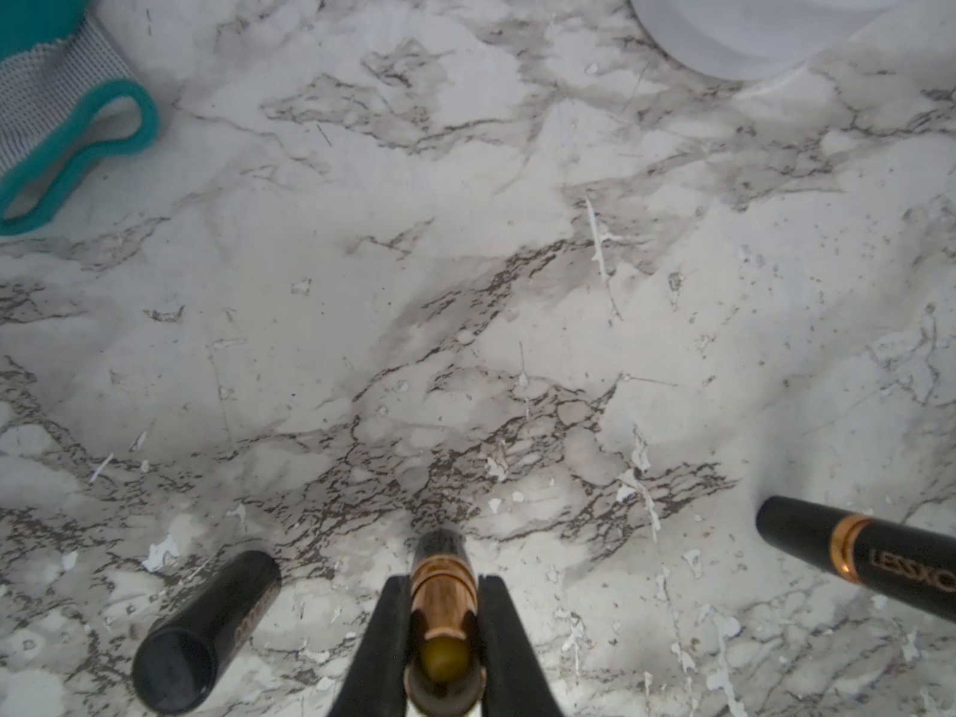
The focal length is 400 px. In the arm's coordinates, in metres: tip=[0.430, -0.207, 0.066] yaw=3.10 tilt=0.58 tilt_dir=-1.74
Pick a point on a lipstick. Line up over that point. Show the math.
Lipstick: at (444, 600)
Where the gripper would land: (436, 592)
Error right in the picture ≈ 0.002 m
Error up in the picture ≈ 0.000 m
Picture right, in the arm's axes = (cos(yaw), sin(yaw)) = (cos(3.10), sin(3.10)) = (-0.999, 0.042)
Picture up, in the arm's axes = (-sin(yaw), cos(yaw)) = (-0.042, -0.999)
Move = error right × picture right + error up × picture up = 0.002 × (-0.999, 0.042) + 0.000 × (-0.042, -0.999) = (-0.002, 0.000) m
New position = tip + move = (0.430, -0.207) + (-0.002, 0.000) = (0.428, -0.207) m
Length of the move = √((-0.002)² + 0.000²) = 0.002 m
Lined up to begin with (within 0.02 m)? 0.002 < 0.02, so yes
